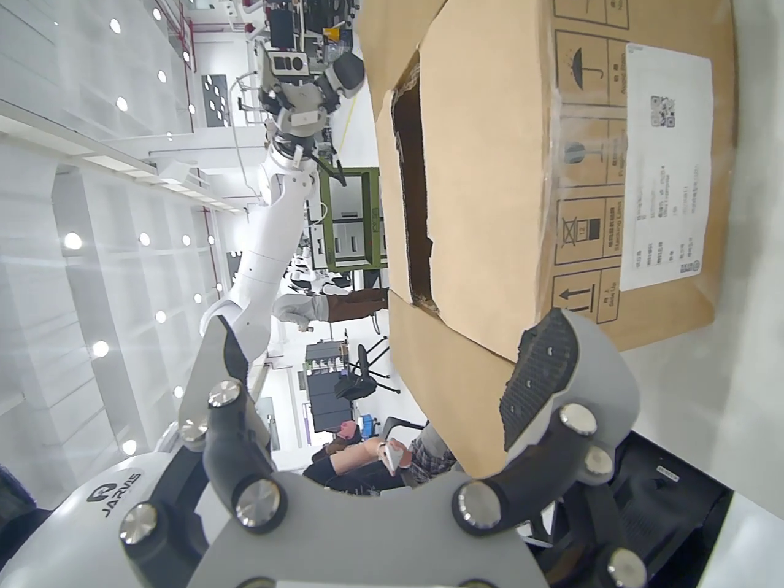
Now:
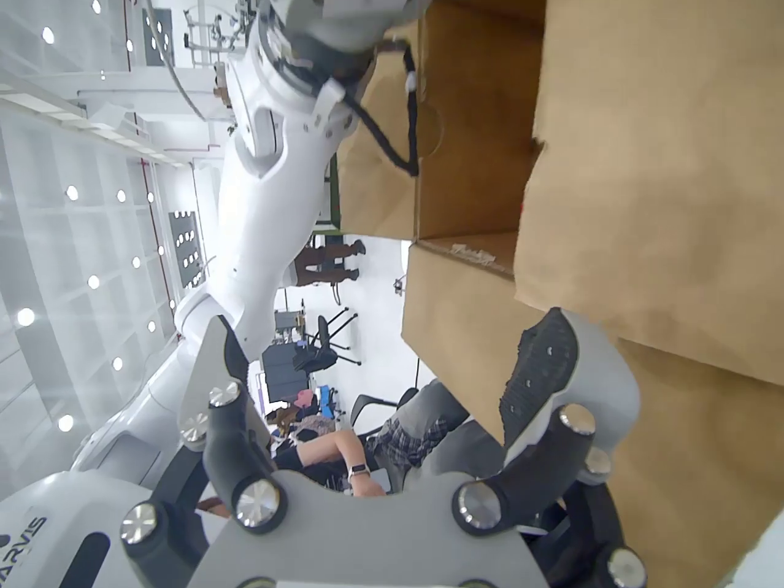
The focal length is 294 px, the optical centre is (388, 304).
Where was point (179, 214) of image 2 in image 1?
[235, 254]
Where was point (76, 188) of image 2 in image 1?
[148, 234]
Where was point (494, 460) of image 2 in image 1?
hidden
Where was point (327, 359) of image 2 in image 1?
[367, 387]
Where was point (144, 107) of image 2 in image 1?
[206, 162]
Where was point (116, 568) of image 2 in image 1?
hidden
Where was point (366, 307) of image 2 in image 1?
hidden
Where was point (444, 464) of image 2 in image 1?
hidden
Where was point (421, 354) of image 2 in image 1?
[399, 368]
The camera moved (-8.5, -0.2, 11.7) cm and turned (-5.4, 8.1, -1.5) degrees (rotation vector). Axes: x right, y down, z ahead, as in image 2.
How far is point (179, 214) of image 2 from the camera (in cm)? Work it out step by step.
Same point in image 1: (235, 254)
Lens distortion: too large to triangulate
Depth ≈ 573.9 cm
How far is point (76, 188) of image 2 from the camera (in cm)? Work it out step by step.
Same point in image 1: (148, 234)
Lens distortion: too large to triangulate
Depth ≈ 419.5 cm
